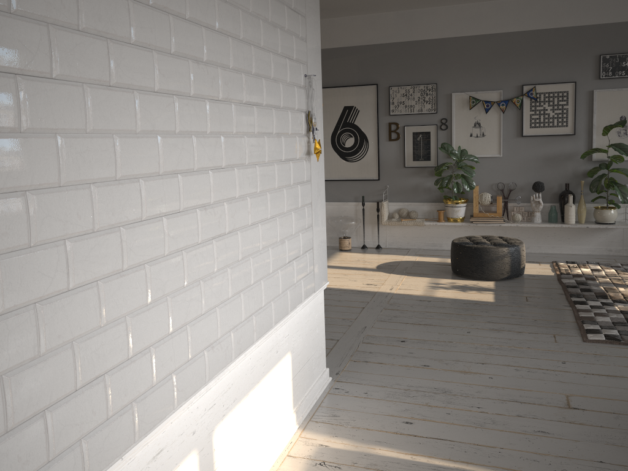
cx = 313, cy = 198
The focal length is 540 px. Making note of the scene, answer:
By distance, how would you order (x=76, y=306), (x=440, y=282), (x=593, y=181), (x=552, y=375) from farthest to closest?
(x=593, y=181), (x=440, y=282), (x=552, y=375), (x=76, y=306)

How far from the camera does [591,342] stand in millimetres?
3649

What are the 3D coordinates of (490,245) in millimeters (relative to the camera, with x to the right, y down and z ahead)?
(1738, 459, 5347)

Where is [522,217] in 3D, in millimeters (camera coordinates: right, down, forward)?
(2481, 226, 6467)

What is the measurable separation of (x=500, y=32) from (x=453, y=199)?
205 centimetres

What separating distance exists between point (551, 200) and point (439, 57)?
218cm

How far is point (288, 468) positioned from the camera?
7.69 ft

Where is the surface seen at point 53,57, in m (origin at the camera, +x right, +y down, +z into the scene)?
(-0.58, -0.31, 1.20)

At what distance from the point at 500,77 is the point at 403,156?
4.84 feet

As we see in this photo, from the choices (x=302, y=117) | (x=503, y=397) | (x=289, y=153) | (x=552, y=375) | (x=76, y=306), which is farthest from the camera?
(x=552, y=375)

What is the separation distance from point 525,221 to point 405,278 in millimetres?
1936

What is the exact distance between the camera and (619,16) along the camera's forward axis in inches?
237

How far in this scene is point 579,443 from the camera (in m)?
2.47

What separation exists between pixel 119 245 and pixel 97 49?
1.62ft

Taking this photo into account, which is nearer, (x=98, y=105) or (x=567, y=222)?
(x=98, y=105)

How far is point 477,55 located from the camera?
6528 mm

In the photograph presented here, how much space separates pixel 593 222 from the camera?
6223 millimetres

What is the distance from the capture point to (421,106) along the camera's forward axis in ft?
22.2

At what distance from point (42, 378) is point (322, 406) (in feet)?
6.46

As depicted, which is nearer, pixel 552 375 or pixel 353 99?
pixel 552 375

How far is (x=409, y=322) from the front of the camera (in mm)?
4165

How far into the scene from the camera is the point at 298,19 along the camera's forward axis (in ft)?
8.72
